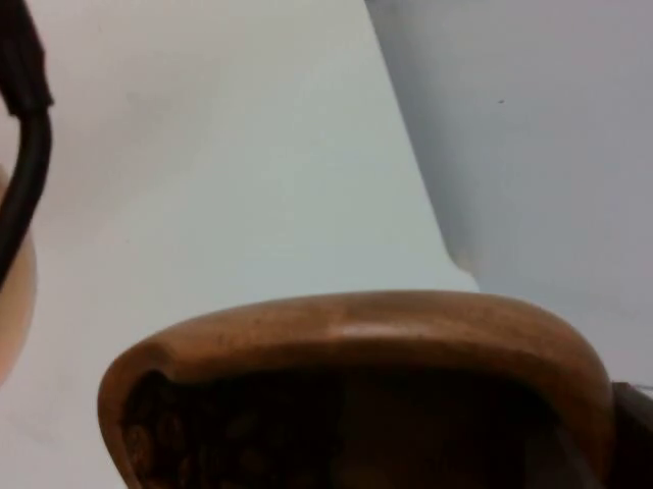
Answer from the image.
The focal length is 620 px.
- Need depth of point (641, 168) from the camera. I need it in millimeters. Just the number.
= 474
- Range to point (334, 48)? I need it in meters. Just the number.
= 0.490
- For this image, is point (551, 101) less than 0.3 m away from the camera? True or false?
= False.
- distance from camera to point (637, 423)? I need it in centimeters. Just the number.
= 10.3
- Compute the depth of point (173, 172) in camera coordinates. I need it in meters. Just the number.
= 0.398
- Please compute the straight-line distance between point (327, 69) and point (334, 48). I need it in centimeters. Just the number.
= 1.9
